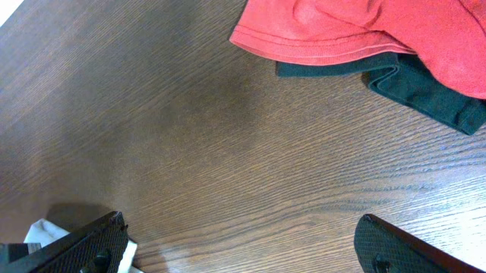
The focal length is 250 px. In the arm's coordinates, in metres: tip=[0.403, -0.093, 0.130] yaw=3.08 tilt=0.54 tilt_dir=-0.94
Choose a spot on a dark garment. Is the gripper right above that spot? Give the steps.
Dark garment: pixel (425, 90)
Going straight down, the gripper lands at: (295, 171)
Gap right in the image ≈ 0.095 m
Gap up in the image ≈ 0.068 m
Image right, in the arm's axes = (cos(yaw), sin(yaw)) = (cos(3.08), sin(3.08)) = (-0.998, 0.062)
Image up, in the arm's axes = (-sin(yaw), cos(yaw)) = (-0.062, -0.998)
Move = gap right * image right + gap up * image up = 0.095 * (-0.998, 0.062) + 0.068 * (-0.062, -0.998) = (-0.099, -0.062) m
Target = tip + move = (0.403, -0.093) + (-0.099, -0.062) = (0.304, -0.155) m
Distance to move = sqrt((-0.099)^2 + (-0.062)^2) = 0.117 m
Lined up (within 0.02 m)? 0.117 >= 0.02, so no
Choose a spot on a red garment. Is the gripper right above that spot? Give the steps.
Red garment: pixel (357, 22)
Going straight down, the gripper lands at: (295, 171)
Gap right in the image ≈ 0.049 m
Gap up in the image ≈ 0.121 m
Image right, in the arm's axes = (cos(yaw), sin(yaw)) = (cos(3.08), sin(3.08)) = (-0.998, 0.062)
Image up, in the arm's axes = (-sin(yaw), cos(yaw)) = (-0.062, -0.998)
Move = gap right * image right + gap up * image up = 0.049 * (-0.998, 0.062) + 0.121 * (-0.062, -0.998) = (-0.056, -0.118) m
Target = tip + move = (0.403, -0.093) + (-0.056, -0.118) = (0.347, -0.211) m
Distance to move = sqrt((-0.056)^2 + (-0.118)^2) = 0.131 m
Lined up (within 0.02 m)? 0.131 >= 0.02, so no
